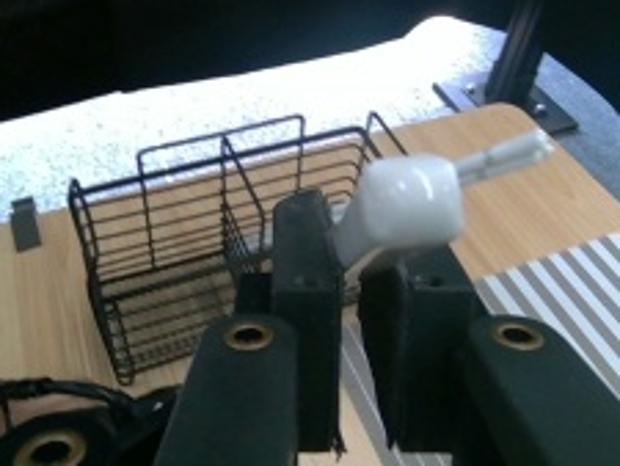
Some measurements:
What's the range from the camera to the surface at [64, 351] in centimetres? 43.4 cm
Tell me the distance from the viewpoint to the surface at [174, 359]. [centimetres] 43.6 cm
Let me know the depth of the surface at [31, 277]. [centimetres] 47.2 cm
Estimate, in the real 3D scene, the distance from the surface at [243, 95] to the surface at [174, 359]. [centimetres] 128.9 cm
